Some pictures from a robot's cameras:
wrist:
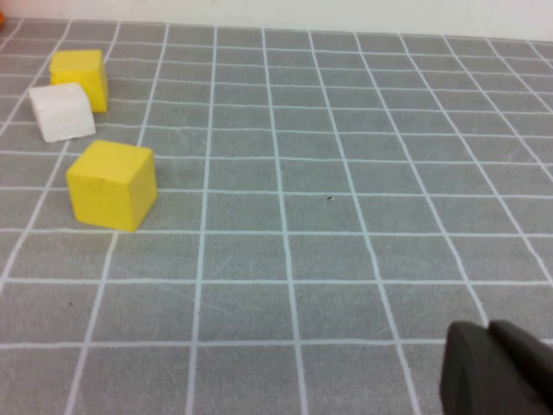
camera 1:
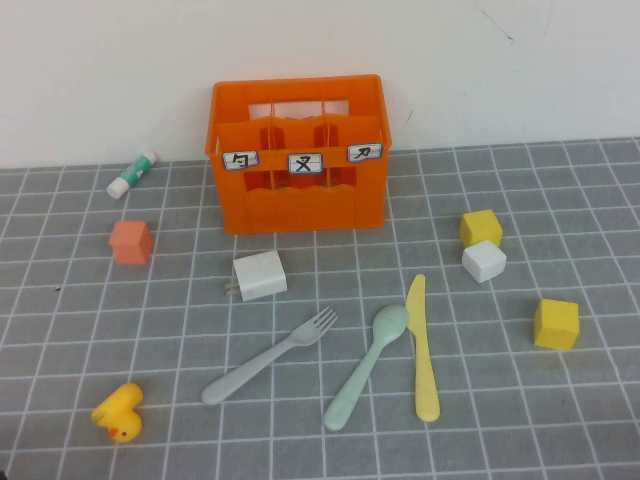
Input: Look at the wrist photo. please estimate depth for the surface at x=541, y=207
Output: 34.9 cm or so.
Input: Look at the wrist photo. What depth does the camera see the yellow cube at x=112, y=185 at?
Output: 28.3 cm or so.
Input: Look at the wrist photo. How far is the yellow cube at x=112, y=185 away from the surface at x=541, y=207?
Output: roughly 27.1 cm
